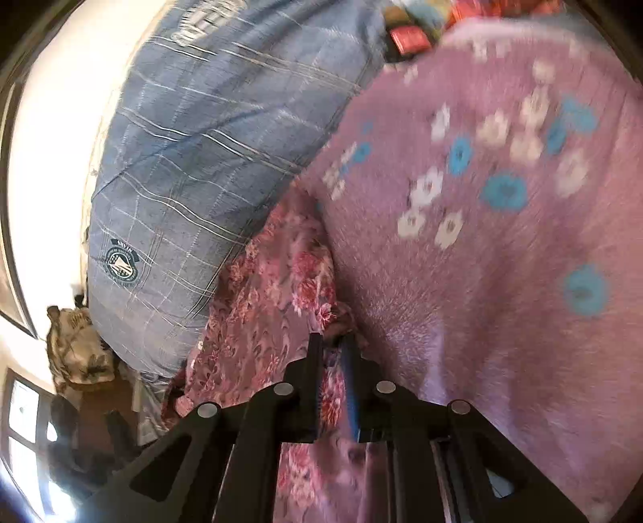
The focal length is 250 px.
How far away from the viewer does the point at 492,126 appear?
88 millimetres

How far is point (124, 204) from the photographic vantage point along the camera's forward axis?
351 millimetres

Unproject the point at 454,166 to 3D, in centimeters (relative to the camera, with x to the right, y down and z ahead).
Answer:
(6.6, -5.5, 10.6)

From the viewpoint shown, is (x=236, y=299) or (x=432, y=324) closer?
(x=432, y=324)

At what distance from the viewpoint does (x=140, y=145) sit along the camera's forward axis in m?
0.293

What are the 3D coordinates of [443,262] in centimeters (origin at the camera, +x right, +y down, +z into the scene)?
(5.3, -0.5, 10.3)

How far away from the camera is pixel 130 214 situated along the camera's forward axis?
363 millimetres

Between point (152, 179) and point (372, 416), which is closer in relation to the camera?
point (372, 416)

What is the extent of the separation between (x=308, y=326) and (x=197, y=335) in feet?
1.654

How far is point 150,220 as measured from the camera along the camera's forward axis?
0.372m

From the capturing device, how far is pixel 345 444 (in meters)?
0.101

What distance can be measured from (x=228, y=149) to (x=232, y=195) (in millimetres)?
76

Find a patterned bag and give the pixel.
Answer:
(76, 346)

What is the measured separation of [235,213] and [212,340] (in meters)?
0.211

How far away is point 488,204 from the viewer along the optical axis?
8.9cm

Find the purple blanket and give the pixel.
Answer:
[502, 282]

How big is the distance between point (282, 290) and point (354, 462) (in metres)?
0.130

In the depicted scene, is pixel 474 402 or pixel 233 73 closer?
pixel 474 402

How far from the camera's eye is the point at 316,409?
2.82 inches
